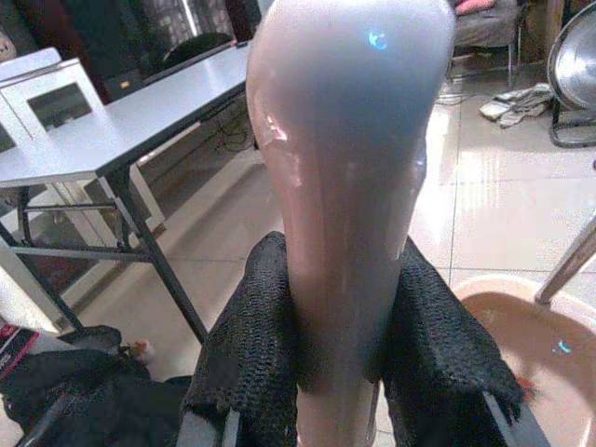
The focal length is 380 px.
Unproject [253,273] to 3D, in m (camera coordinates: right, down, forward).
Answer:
(-0.009, 0.009, 0.073)

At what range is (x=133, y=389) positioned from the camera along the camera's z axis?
0.813m

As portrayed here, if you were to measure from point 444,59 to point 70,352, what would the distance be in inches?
40.35

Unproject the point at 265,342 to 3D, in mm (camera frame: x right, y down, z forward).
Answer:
(-6, 19, 61)

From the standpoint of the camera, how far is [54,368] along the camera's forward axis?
33.24 inches

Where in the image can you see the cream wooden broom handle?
(345, 187)

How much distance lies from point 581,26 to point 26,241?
186.3cm

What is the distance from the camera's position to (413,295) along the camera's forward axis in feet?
0.230

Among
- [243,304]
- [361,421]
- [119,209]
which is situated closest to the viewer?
[243,304]

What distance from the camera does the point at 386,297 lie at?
2.57 inches

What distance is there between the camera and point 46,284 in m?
1.141

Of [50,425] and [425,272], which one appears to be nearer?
[425,272]

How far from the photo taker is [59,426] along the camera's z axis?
0.771m

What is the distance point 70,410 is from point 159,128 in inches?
24.34

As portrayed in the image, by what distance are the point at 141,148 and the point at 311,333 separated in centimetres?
70.6

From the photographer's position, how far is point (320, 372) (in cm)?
7.2

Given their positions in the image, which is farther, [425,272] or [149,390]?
[149,390]

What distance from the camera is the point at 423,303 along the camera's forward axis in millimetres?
68
